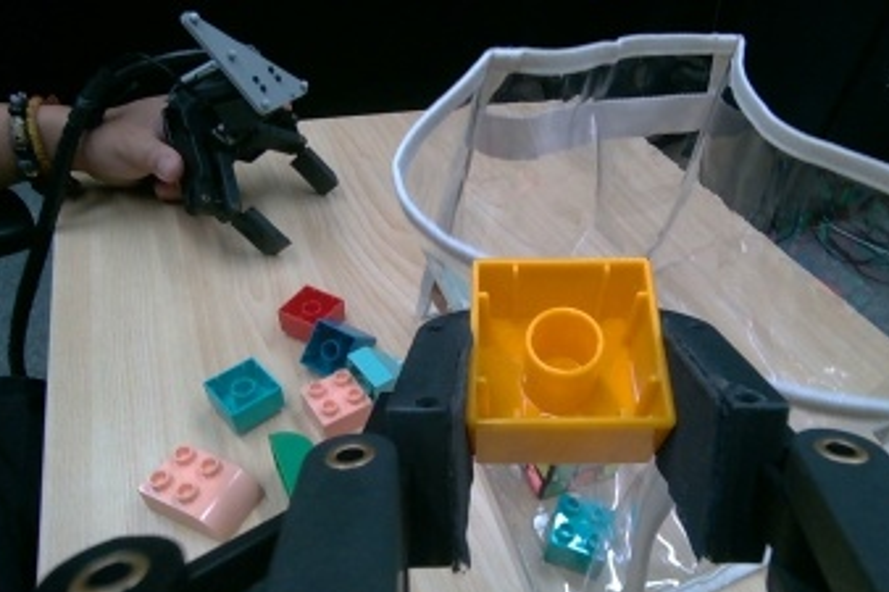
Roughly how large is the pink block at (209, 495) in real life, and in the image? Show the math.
Real span ≈ 5.0 cm
Edge pixels: (157, 469), (249, 515)
Span in the image = √((249 - 157)² + (515 - 469)²) = 103 px
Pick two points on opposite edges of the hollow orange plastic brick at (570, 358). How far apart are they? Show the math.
Real span ≈ 3.4 cm
Edge pixels: (570, 259), (570, 461)
Span in the image = 461 - 259 = 202 px
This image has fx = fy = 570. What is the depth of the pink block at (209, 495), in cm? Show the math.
Depth = focal length · real span / span in the image = 570 · 5.0 / 103 = 27.7 cm
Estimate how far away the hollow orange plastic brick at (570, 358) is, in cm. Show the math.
Depth = focal length · real span / span in the image = 570 · 3.4 / 202 = 9.6 cm
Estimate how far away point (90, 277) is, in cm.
40.4
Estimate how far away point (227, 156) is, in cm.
42.4
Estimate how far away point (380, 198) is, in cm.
52.8
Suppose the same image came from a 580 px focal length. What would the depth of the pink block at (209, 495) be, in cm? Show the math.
Depth = focal length · real span / span in the image = 580 · 5.0 / 103 = 28.2 cm
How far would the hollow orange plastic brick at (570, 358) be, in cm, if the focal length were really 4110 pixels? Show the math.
Depth = focal length · real span / span in the image = 4110 · 3.4 / 202 = 69.2 cm
